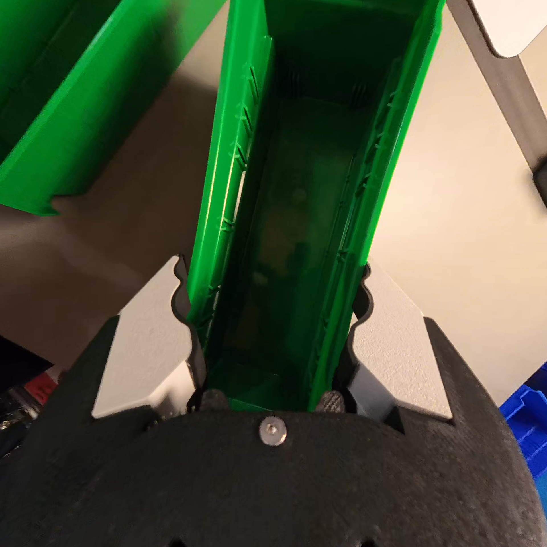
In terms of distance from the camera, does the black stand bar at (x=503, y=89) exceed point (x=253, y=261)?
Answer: yes
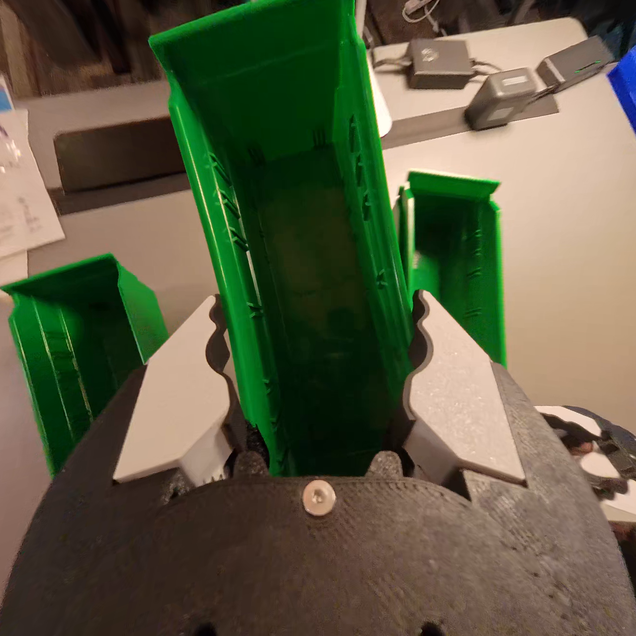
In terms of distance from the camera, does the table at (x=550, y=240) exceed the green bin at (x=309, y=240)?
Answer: yes
